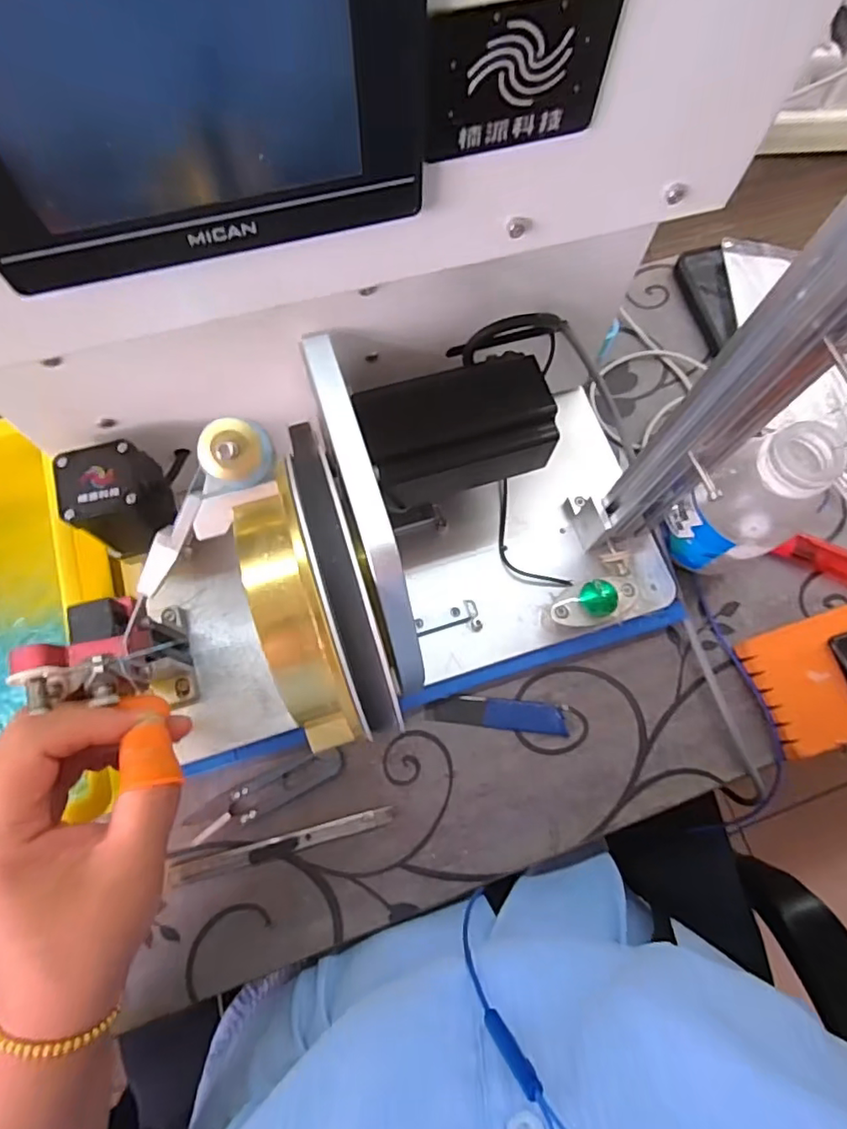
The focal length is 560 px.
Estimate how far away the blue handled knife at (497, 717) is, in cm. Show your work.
Edges: (426, 708), (568, 721)
Real span across the line of sight ~ 9.4 cm
Span in the image = sqrt((568 - 426)**2 + (721 - 708)**2) = 143 px
Distance = focal length * real span / span in the image = 560 * 9.4 / 143 = 36.8 cm
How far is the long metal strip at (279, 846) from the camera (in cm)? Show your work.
Edges: (166, 872), (390, 808)
Real span across the line of sight ~ 14.3 cm
Span in the image = sqrt((390 - 166)**2 + (872 - 808)**2) = 233 px
Distance = focal length * real span / span in the image = 560 * 14.3 / 233 = 34.4 cm
